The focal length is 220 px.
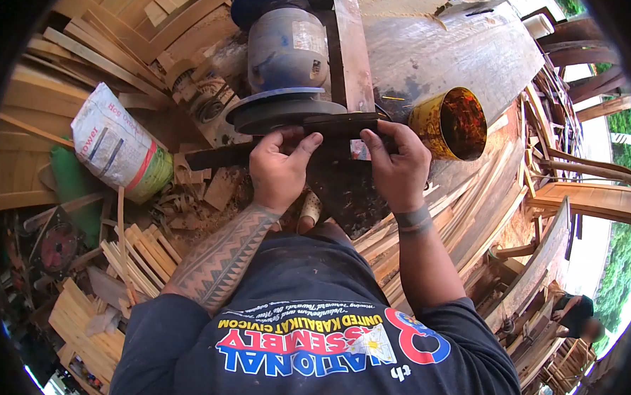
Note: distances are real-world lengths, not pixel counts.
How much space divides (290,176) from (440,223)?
4.409 feet

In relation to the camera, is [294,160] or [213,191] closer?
[294,160]

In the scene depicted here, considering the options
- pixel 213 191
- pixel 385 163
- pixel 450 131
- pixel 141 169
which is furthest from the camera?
pixel 213 191

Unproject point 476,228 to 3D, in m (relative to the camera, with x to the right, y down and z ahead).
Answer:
(1.066, 0.191, 1.149)

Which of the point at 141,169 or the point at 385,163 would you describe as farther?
the point at 141,169

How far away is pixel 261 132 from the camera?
0.319 m

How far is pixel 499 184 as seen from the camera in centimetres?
118.9

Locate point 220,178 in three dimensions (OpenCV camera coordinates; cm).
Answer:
(-54.0, -11.0, 115.7)

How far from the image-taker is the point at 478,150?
15.47 inches

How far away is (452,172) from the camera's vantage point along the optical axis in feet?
3.876

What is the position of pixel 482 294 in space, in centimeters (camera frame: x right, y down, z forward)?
(161.1, 90.4, 148.0)

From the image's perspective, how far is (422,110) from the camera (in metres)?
0.427

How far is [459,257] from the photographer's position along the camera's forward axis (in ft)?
4.064

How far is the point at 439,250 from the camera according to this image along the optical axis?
30.7 cm

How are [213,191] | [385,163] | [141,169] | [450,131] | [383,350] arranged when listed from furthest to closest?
[213,191], [141,169], [450,131], [385,163], [383,350]

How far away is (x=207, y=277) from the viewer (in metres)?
0.285

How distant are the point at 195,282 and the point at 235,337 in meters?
0.144

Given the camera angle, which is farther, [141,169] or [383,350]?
[141,169]

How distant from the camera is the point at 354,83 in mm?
346

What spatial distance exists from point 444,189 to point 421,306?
1131 mm

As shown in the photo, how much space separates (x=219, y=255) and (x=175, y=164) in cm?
101.8

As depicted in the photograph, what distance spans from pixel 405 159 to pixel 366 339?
21.8 cm

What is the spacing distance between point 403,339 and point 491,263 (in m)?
1.953
